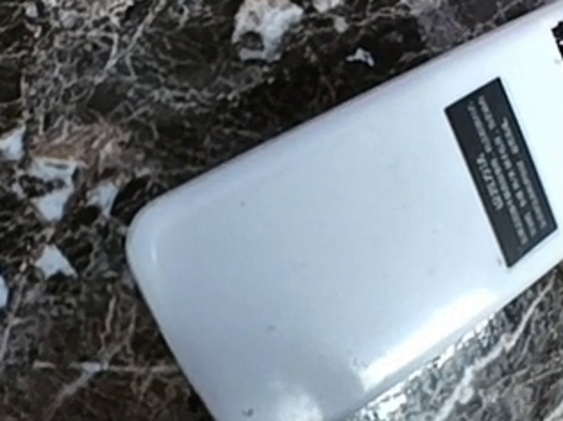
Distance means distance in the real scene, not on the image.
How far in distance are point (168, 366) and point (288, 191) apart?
43 mm

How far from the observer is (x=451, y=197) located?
11.6 cm

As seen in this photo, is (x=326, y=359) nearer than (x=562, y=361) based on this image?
Yes

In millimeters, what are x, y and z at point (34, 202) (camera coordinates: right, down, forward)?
(-46, -1, 107)

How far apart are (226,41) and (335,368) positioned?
0.217ft

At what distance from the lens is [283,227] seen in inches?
4.14

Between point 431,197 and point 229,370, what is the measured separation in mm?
49

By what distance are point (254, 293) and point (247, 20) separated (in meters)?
0.055

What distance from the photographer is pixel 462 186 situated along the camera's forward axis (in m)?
0.117

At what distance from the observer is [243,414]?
0.342 feet

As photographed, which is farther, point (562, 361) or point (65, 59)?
point (562, 361)

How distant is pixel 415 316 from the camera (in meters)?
0.115

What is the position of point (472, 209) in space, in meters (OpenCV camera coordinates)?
(0.038, 0.000, 0.118)

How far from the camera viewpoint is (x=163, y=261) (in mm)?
99

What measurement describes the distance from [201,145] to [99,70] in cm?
2.4

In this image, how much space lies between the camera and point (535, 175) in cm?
12.4

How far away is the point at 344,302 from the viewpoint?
0.359 feet

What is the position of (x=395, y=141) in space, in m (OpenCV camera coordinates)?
(0.021, -0.013, 0.112)

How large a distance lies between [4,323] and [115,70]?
5.2 cm

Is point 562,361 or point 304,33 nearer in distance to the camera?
point 304,33

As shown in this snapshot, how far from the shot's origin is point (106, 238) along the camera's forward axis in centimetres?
11.2
